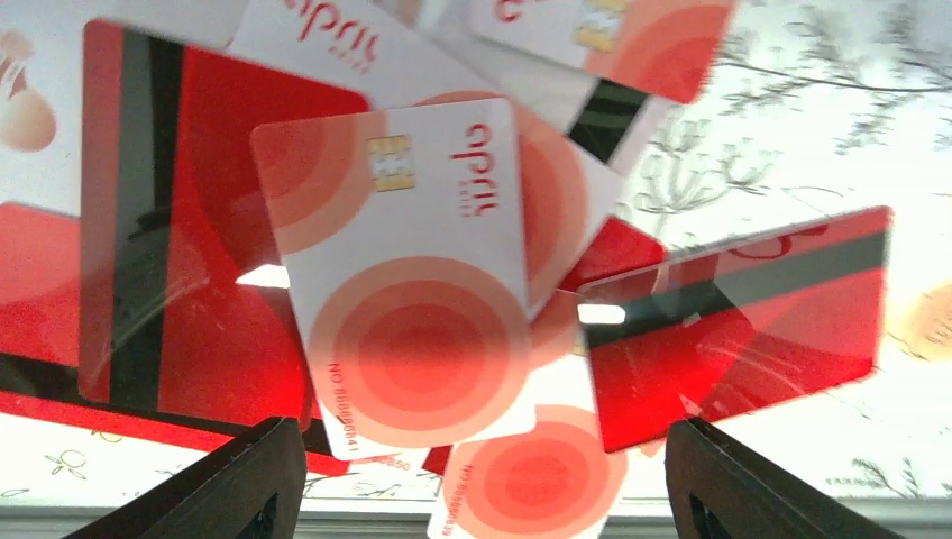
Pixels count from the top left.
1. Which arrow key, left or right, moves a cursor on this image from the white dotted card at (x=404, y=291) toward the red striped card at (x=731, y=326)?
right
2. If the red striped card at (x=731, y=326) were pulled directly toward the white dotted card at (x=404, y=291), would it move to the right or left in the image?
left
